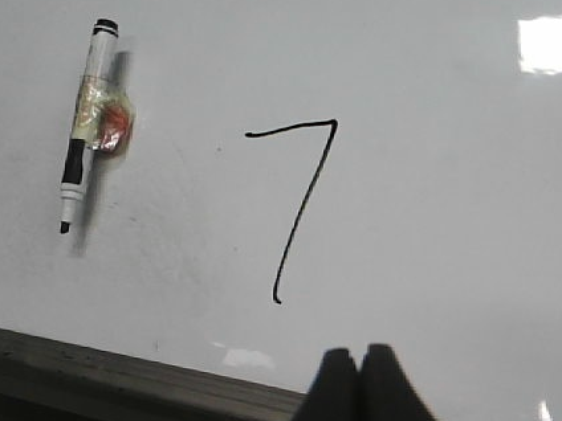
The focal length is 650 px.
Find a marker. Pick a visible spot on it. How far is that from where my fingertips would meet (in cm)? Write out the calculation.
Where the fingertips would meet: at (361, 396), depth: about 11.7 cm
Marker: at (104, 41), depth: about 41.8 cm
Ahead = object depth - fingertip depth = 41.8 - 11.7 = 30.1 cm
Right of the fingertips: about -16.3 cm
Down from the fingertips: about -14.6 cm
Straight-line distance = sqrt(ahead^2 + right^2 + down^2) = sqrt(30.1^2 + (-16.3)^2 + (-14.6)^2) = 37.2 cm
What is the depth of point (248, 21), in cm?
41.3
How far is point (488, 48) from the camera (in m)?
0.345
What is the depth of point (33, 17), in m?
0.496
